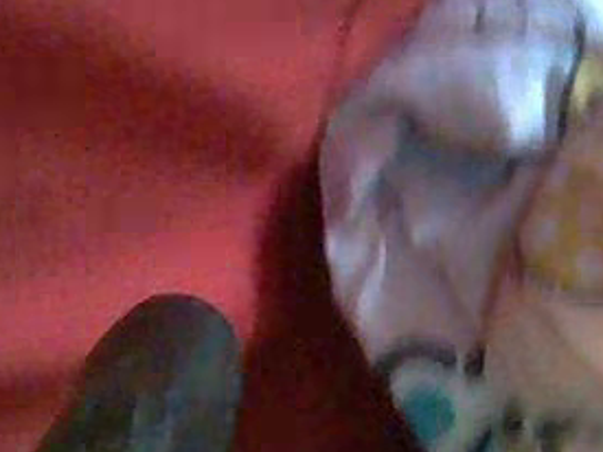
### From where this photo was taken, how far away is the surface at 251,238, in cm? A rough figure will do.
35 cm

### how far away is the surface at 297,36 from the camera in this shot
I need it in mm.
268 mm

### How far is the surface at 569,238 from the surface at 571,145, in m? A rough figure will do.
0.04 m

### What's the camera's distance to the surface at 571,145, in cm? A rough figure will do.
35 cm

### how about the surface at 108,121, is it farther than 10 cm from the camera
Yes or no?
yes

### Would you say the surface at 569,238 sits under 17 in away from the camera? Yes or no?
yes

